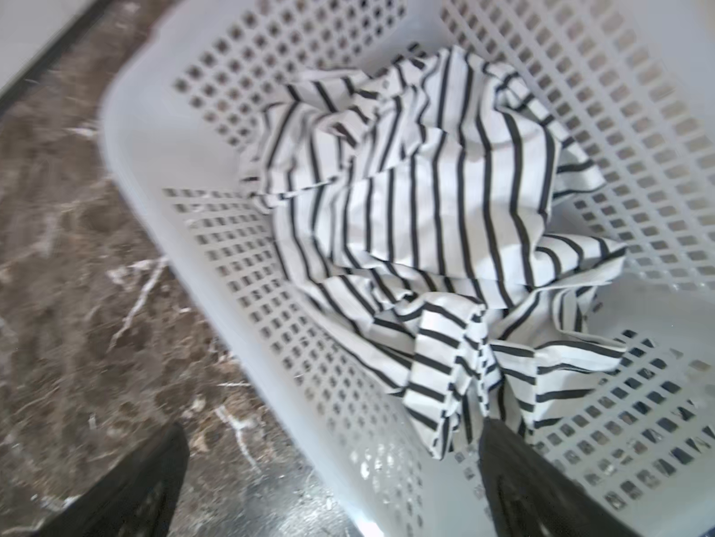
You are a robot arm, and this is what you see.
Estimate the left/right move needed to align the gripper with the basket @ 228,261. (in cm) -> Close to 6.3 centimetres left.
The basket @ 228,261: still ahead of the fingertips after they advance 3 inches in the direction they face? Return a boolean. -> True
